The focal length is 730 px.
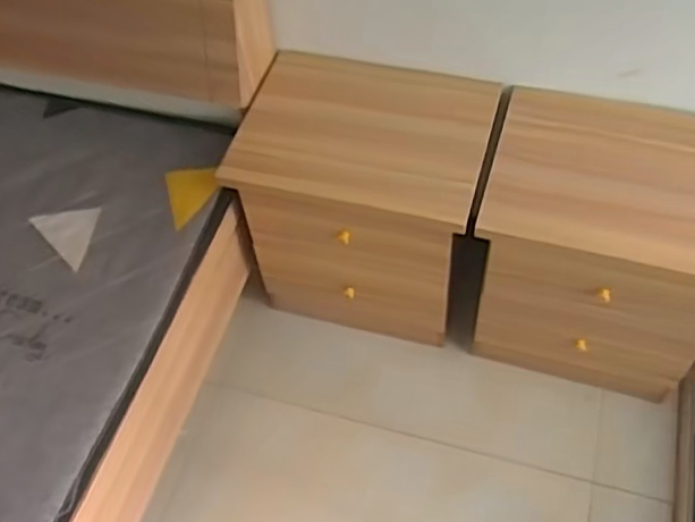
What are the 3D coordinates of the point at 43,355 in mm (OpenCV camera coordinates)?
(-508, 158, 1219)

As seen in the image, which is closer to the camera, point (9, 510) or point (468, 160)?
point (9, 510)

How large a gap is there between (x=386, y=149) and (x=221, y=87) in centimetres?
34.0

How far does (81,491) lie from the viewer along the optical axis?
1078 mm

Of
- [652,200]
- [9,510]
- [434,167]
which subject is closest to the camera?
[9,510]

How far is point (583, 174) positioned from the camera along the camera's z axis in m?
1.335

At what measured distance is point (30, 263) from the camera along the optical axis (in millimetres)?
1333

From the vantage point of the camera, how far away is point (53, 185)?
4.768 ft

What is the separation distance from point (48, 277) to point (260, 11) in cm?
64.6

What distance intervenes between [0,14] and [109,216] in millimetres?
551

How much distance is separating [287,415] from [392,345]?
0.946 feet

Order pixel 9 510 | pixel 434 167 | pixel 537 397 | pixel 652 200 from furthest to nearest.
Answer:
pixel 537 397, pixel 434 167, pixel 652 200, pixel 9 510

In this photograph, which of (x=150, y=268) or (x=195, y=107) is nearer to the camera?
(x=150, y=268)

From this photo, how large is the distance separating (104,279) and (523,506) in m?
0.925

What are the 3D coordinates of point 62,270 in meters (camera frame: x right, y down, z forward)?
(-0.514, 0.017, 1.318)

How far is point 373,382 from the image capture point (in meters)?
1.666

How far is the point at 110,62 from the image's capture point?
5.040ft

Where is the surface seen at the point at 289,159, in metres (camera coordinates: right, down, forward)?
(-0.111, -0.194, 1.391)

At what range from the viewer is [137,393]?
46.81 inches

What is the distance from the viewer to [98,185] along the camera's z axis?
1433 mm

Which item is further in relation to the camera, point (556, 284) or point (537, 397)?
point (537, 397)

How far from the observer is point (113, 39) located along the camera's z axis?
150.9 centimetres

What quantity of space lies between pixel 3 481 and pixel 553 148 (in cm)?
107.8
